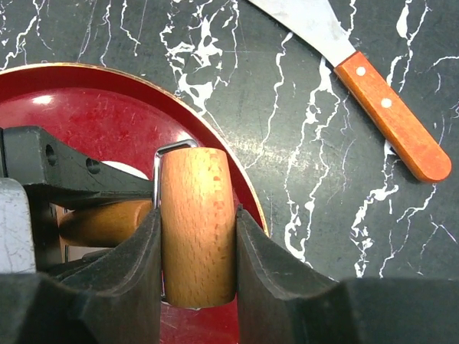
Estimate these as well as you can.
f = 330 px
Question: For a person standing where the camera is and facing the same way, which hand, right or left, is nearer to the red plate at pixel (109, 113)?
A. left B. right
Answer: A

Question: Turned upside down by a half turn, would the image show the handle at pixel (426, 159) in its left half?
A. yes B. no
Answer: A

